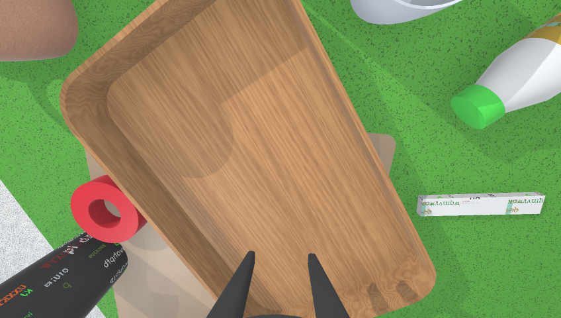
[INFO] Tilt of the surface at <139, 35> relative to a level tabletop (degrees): 90
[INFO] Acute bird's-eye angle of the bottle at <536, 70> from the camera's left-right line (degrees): 39
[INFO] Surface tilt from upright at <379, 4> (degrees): 3
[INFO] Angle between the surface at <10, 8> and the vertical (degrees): 2
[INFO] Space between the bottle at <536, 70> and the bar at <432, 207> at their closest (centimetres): 6.6
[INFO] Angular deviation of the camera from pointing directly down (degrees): 18
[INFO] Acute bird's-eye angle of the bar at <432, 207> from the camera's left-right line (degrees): 4
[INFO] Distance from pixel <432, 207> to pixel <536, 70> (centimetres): 11.9
